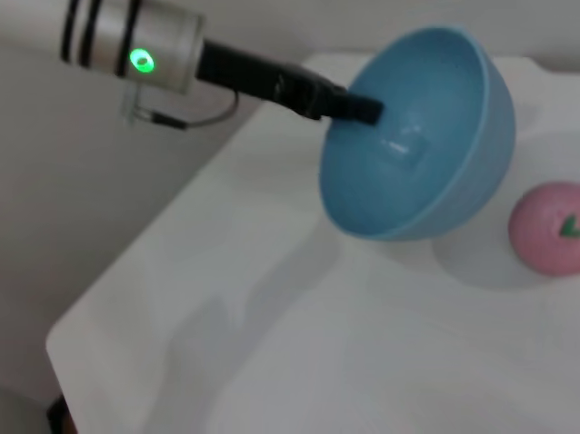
Ranking the spot at pixel (279, 153) and the spot at pixel (555, 86) by distance from the camera, which comes out farther? Use a full sentence.
Answer: Of the spot at pixel (279, 153) and the spot at pixel (555, 86), the one sitting further away is the spot at pixel (279, 153).
Please tell me the depth of the spot at pixel (182, 307) as seen from the camera. (Unit: m) Answer in a sentence.
Answer: The distance between the camera and the spot at pixel (182, 307) comes out to 0.609 meters.
Which is farther away in this picture, the spot at pixel (294, 284) or the spot at pixel (96, 328)? Use a full sentence.
Answer: Between the spot at pixel (294, 284) and the spot at pixel (96, 328), the greater distance from the camera belongs to the spot at pixel (96, 328).
I'd like the distance from the camera to the spot at pixel (210, 318). (Unit: m) Tell me briefly.
Answer: The spot at pixel (210, 318) sits 0.570 meters from the camera.
Please report the distance between the lens and the spot at pixel (555, 290). (Unit: m) Tell me briefly.
Answer: The spot at pixel (555, 290) sits 0.378 meters from the camera.
Say how far the spot at pixel (294, 284) is from the spot at pixel (96, 328). (Unit: m) Use a full sentence.
Answer: The real-world distance between the spot at pixel (294, 284) and the spot at pixel (96, 328) is approximately 0.288 meters.
